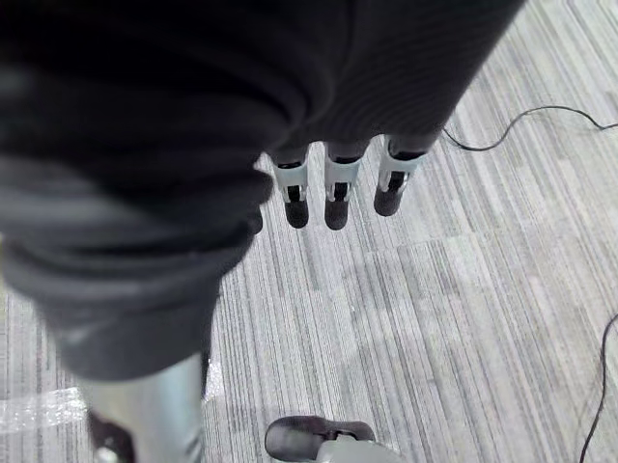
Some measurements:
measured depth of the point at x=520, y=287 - 657 mm
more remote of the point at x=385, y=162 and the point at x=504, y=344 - the point at x=504, y=344
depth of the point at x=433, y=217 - 708 mm
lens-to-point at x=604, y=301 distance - 651 mm
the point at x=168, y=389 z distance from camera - 138 mm
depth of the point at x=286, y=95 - 60 mm
